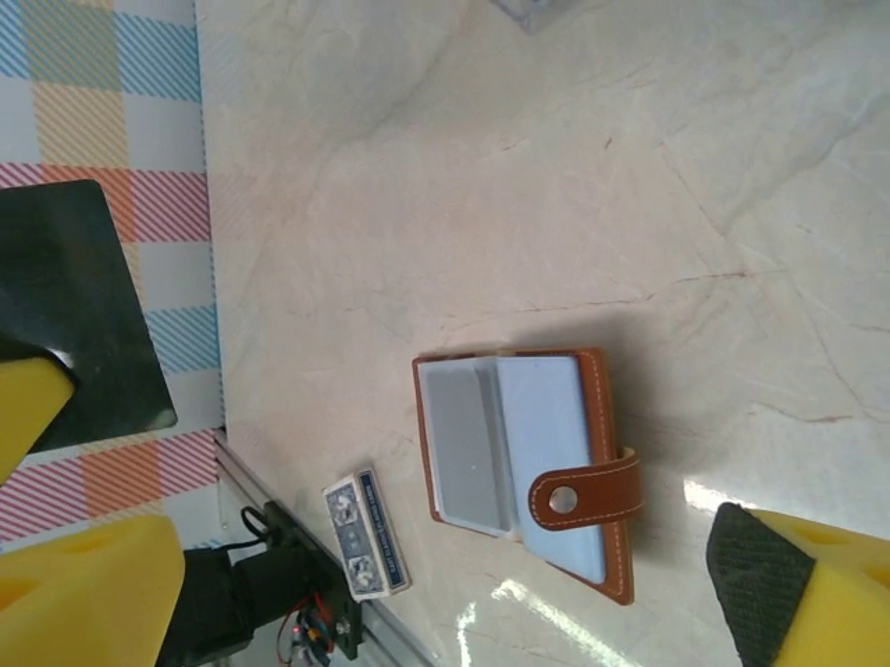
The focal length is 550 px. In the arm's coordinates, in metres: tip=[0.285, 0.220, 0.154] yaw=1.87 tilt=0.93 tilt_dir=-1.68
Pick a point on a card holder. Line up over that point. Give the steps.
Card holder: pixel (581, 500)
Spot straight below the gripper: (783, 398)
Offset right in the picture ≈ -0.043 m
Offset up in the picture ≈ -0.036 m
Picture right, in the arm's axes = (cos(yaw), sin(yaw)) = (cos(1.87), sin(1.87)) = (-0.295, 0.956)
Picture up, in the arm's axes = (-sin(yaw), cos(yaw)) = (-0.956, -0.295)
Move = offset right × picture right + offset up × picture up = -0.043 × (-0.295, 0.956) + (-0.036) × (-0.956, -0.295) = (0.047, -0.030) m
Goal = tip + move = (0.285, 0.220) + (0.047, -0.030) = (0.332, 0.190) m
Distance to move = √(0.047² + (-0.030)²) = 0.056 m
Lined up already (within 0.02 m)? 0.056 ≥ 0.02, so no
